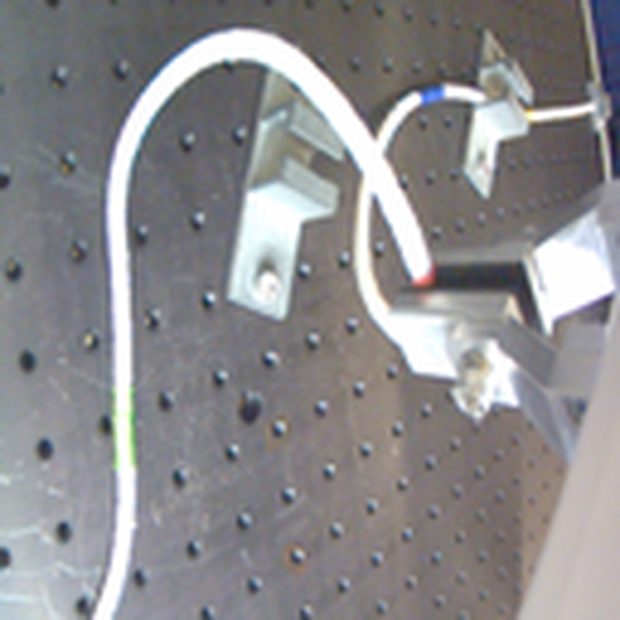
[INFO] nearer to lens (pixel x=60, y=157 / the clip at pixel x=278, y=201): pixel x=60, y=157
